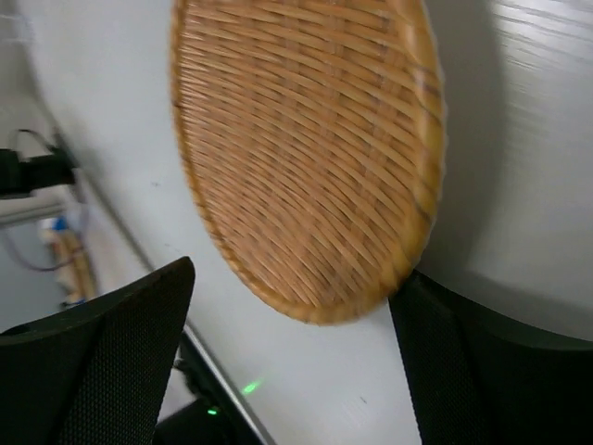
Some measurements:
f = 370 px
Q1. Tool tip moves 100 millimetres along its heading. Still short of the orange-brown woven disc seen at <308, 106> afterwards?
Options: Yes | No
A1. No

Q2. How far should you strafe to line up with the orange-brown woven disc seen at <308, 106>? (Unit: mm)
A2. right 7 millimetres

